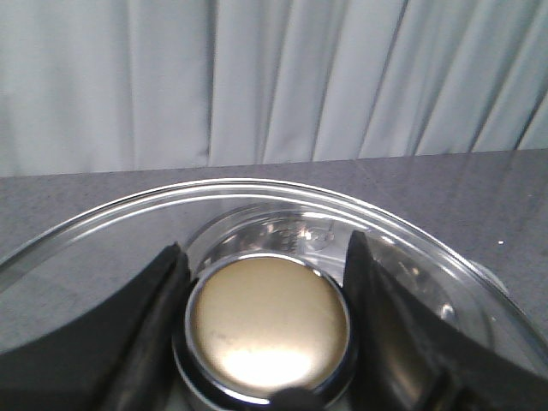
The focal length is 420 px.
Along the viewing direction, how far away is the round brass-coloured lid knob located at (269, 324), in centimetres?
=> Approx. 9.6 cm
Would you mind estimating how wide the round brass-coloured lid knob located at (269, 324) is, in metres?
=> Approx. 0.037 m
